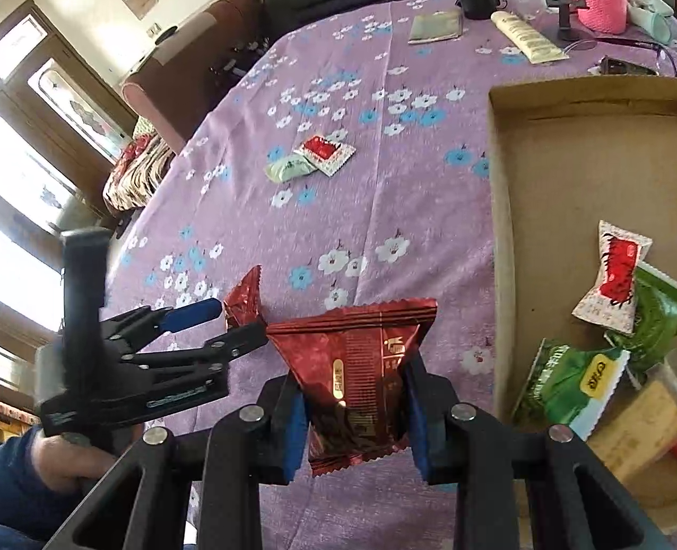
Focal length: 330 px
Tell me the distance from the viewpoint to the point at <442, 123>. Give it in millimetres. 284 millimetres
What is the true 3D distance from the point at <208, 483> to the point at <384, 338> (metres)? 0.066 metres
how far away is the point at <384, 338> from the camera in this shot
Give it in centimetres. 9.9 centimetres
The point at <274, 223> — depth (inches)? 12.7 inches
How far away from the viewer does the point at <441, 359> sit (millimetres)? 191 millimetres
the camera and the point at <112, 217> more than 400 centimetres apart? no
